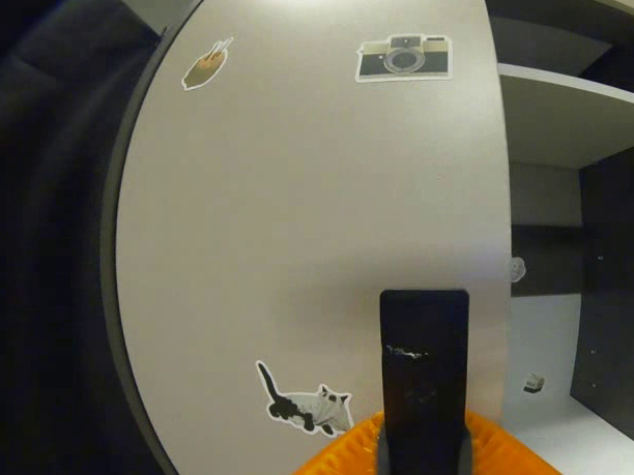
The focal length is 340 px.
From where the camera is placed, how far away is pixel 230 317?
0.585ft

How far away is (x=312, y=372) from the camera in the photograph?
0.164 meters

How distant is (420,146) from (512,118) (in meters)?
0.195

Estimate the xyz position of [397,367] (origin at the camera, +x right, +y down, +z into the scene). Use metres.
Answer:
(0.026, 0.051, 0.104)

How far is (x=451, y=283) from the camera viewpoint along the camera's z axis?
138 mm

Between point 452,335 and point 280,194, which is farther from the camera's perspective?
point 280,194

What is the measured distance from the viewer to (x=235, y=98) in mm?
192

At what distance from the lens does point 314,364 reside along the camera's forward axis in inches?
6.46

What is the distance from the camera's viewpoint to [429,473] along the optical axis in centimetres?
8.8

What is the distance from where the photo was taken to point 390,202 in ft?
0.507

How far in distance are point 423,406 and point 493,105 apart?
16.6 centimetres

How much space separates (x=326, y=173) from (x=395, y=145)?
0.038 meters

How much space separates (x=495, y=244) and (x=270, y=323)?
123 mm

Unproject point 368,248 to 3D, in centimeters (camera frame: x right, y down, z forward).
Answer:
(2.4, 0.6, 15.7)

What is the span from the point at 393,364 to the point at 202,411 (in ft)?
0.505

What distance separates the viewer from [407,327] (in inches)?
4.13

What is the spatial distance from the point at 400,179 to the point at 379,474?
14.1 cm

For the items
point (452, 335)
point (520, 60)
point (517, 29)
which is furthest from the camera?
point (520, 60)

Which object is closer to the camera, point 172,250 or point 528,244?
point 172,250

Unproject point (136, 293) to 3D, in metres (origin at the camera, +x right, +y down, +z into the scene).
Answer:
(-0.126, 0.037, 0.198)

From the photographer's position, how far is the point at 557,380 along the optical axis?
380 mm

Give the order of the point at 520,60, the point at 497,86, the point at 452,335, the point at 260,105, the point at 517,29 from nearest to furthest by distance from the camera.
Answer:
the point at 452,335 → the point at 497,86 → the point at 260,105 → the point at 517,29 → the point at 520,60

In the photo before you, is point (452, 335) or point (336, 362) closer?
point (452, 335)
